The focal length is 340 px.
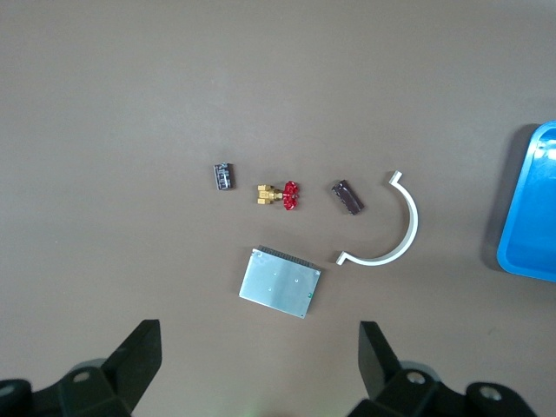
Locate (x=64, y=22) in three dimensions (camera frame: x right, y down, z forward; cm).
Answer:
(-40.6, -35.7, 62.7)

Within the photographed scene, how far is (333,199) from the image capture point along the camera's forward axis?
62.6cm

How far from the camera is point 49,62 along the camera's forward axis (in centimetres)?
64.1

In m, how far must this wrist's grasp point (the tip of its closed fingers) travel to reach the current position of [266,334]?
0.546

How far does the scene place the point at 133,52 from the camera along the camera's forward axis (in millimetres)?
623

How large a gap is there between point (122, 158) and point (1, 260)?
35.8 centimetres

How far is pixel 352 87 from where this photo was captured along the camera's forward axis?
1.948ft

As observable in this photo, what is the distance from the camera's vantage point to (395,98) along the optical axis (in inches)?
23.20

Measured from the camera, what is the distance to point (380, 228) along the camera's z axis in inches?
24.60

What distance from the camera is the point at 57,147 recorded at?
2.179ft

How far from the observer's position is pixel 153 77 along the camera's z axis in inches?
24.65

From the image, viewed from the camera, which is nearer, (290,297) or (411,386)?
(411,386)

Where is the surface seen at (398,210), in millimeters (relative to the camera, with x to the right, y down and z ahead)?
(216, -3, 617)

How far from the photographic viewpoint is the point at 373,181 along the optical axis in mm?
614

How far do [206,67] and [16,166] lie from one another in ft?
1.451

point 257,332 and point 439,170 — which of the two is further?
point 257,332

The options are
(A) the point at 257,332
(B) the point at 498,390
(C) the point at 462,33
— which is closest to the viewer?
(B) the point at 498,390

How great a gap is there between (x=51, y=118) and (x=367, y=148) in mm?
614

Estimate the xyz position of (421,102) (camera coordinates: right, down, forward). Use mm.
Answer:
(247, -193, 586)

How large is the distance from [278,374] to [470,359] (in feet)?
1.235

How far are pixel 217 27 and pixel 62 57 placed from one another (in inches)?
12.15

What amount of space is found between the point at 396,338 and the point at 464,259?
0.198 m

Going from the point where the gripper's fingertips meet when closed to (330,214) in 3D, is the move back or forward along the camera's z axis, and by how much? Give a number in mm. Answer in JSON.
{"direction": "forward", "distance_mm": 466}

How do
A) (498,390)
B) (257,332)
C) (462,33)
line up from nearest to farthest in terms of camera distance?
(498,390)
(462,33)
(257,332)

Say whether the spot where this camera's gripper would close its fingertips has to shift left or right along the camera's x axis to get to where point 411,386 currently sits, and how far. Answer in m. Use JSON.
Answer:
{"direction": "right", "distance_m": 0.050}

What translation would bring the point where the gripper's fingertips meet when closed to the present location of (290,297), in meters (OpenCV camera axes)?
(0.029, 0.096, 0.459)

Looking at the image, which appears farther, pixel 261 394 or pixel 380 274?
pixel 261 394
